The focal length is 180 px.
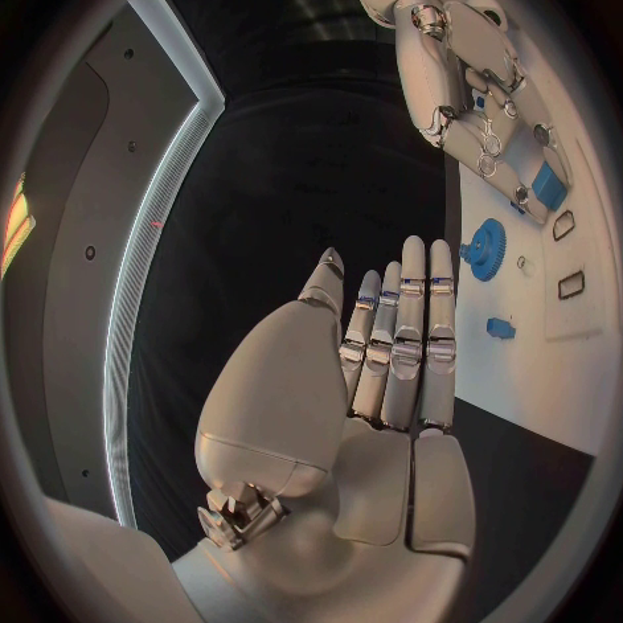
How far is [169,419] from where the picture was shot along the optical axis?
0.69 meters

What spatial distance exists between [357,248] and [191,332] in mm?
769

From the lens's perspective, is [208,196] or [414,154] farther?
[208,196]

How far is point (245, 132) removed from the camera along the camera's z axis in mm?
843

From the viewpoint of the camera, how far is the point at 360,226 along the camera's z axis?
60.1 centimetres

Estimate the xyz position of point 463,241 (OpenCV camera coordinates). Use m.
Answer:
(0.236, -0.088, 0.211)

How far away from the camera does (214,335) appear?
688mm

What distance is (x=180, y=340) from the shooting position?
0.73m

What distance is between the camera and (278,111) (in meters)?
0.80

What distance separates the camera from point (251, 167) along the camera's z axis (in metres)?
0.77

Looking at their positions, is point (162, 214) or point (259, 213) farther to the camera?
point (162, 214)

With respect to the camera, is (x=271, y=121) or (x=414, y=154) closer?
(x=414, y=154)

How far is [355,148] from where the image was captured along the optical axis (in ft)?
2.12

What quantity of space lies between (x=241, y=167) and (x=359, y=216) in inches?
26.09

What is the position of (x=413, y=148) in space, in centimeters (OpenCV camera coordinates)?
(44.1, -57.0, 58.4)

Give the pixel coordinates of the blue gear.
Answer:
(486, 248)

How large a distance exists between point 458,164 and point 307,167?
61.1 centimetres

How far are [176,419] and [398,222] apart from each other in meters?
1.20
